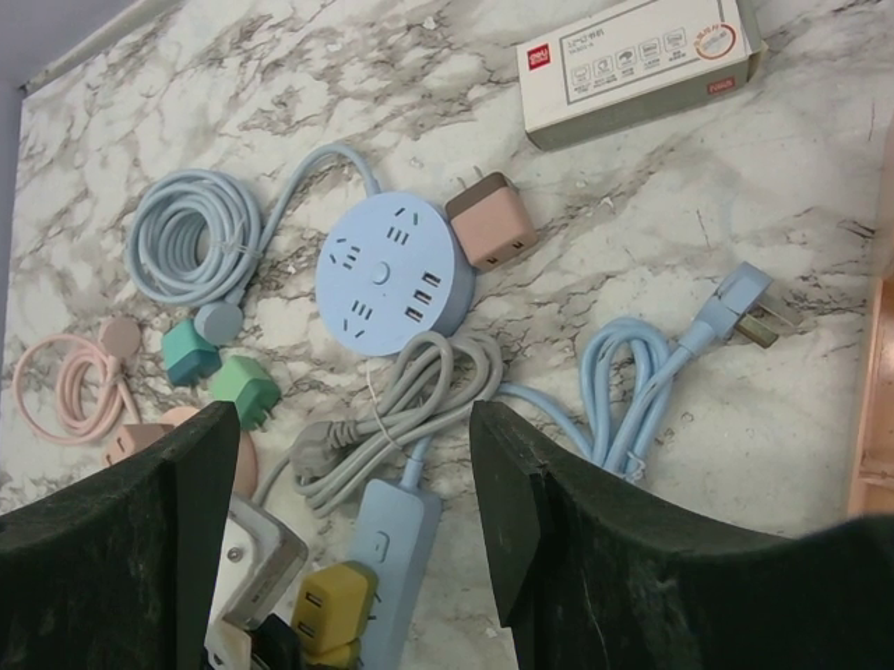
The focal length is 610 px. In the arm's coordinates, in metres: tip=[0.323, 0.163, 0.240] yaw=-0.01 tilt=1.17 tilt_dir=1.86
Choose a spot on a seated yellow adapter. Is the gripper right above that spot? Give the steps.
Seated yellow adapter: at (335, 599)
Where the gripper would land: (599, 437)
Error right in the picture ≈ -0.132 m
Error up in the picture ≈ -0.087 m
Picture right, in the arm's axes = (cos(yaw), sin(yaw)) = (cos(-0.01), sin(-0.01)) = (1.000, -0.010)
Picture up, in the arm's axes = (-sin(yaw), cos(yaw)) = (0.010, 1.000)
Move = error right × picture right + error up × picture up = -0.132 × (1.000, -0.010) + (-0.087) × (0.010, 1.000) = (-0.133, -0.086) m
New position = tip + move = (0.323, 0.163) + (-0.133, -0.086) = (0.190, 0.077) m
Distance to move = √((-0.133)² + (-0.086)²) = 0.158 m
Lined up (within 0.02 m)? 0.158 ≥ 0.02, so no
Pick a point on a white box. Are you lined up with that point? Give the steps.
White box: at (655, 55)
Where the gripper would land: (599, 437)
Error right in the picture ≈ 0.055 m
Error up in the picture ≈ 0.190 m
Picture right, in the arm's axes = (cos(yaw), sin(yaw)) = (cos(-0.01), sin(-0.01)) = (1.000, -0.010)
Picture up, in the arm's axes = (-sin(yaw), cos(yaw)) = (0.010, 1.000)
Move = error right × picture right + error up × picture up = 0.055 × (1.000, -0.010) + 0.190 × (0.010, 1.000) = (0.057, 0.189) m
New position = tip + move = (0.323, 0.163) + (0.057, 0.189) = (0.380, 0.352) m
Distance to move = √(0.057² + 0.189²) = 0.197 m
Lined up (within 0.02 m)? 0.197 ≥ 0.02, so no
